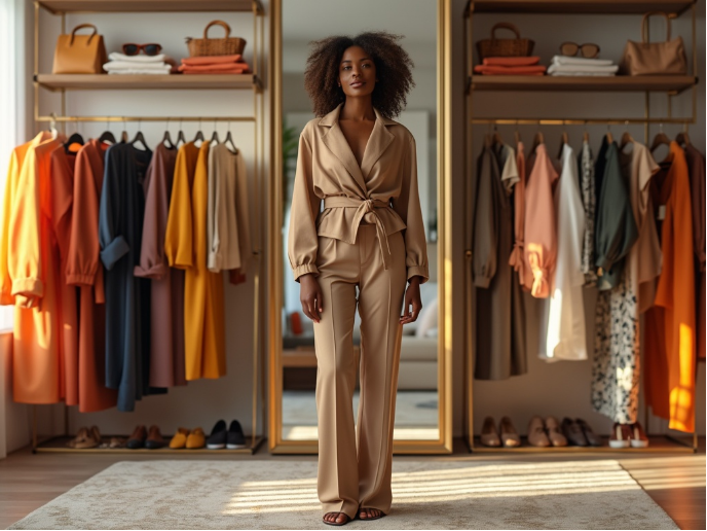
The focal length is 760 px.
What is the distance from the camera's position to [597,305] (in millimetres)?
4035

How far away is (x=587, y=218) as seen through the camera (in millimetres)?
3809

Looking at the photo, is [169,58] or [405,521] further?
[169,58]

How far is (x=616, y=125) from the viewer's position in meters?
4.21

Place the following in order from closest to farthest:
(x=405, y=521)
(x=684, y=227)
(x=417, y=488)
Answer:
(x=405, y=521) < (x=417, y=488) < (x=684, y=227)

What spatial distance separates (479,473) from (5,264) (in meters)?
2.40

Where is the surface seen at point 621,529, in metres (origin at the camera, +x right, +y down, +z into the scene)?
(0.90, 0.89, 2.58)

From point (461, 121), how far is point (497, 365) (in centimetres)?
133

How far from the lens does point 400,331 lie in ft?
8.89

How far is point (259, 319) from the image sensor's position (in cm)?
420

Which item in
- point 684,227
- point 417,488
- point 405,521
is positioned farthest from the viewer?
point 684,227

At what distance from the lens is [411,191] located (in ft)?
9.14

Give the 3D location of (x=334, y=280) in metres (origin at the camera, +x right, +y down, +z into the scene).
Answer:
(-0.07, 0.05, 2.62)

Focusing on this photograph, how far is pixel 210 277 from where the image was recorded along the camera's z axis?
3857mm

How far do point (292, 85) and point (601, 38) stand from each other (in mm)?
1761

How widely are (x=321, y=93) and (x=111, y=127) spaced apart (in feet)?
6.20

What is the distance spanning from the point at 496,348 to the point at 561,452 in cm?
60

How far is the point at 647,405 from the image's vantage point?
415cm

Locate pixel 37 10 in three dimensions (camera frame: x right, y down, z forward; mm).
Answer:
(-1652, -1330, 3998)

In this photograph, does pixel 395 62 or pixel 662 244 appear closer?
pixel 395 62

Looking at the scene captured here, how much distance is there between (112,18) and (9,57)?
1.93 feet

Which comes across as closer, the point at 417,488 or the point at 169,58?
the point at 417,488

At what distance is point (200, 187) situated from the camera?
3.80 m
